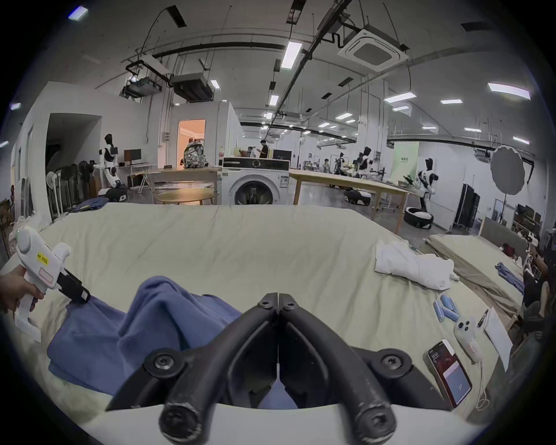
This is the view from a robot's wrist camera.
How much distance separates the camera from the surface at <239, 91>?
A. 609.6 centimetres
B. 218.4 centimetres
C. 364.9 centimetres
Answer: A
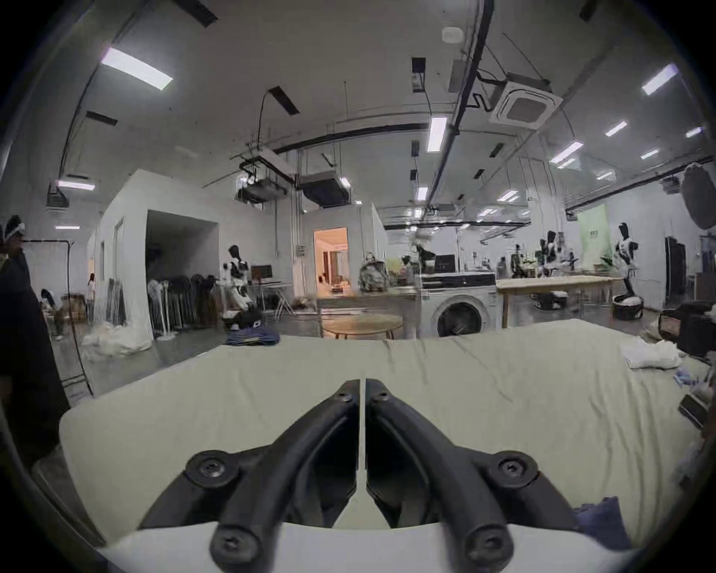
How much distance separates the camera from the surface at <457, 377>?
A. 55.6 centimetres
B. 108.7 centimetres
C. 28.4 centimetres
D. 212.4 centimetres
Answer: A
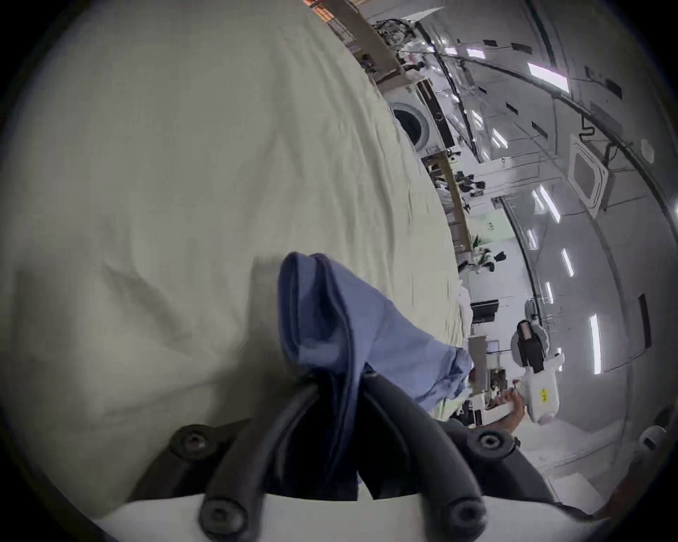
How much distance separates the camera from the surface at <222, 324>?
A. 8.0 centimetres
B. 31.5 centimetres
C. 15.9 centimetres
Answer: A
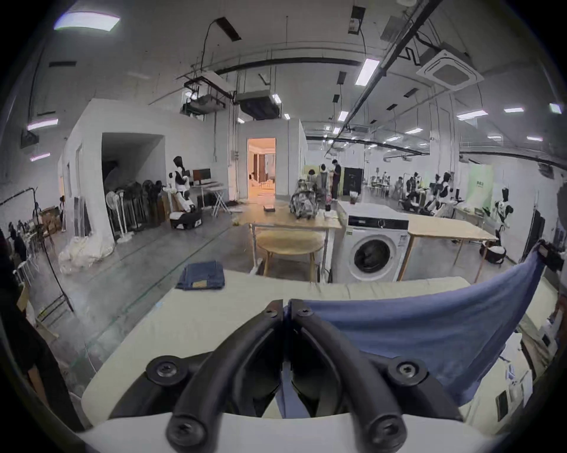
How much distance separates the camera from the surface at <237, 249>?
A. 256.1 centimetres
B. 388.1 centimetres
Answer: A
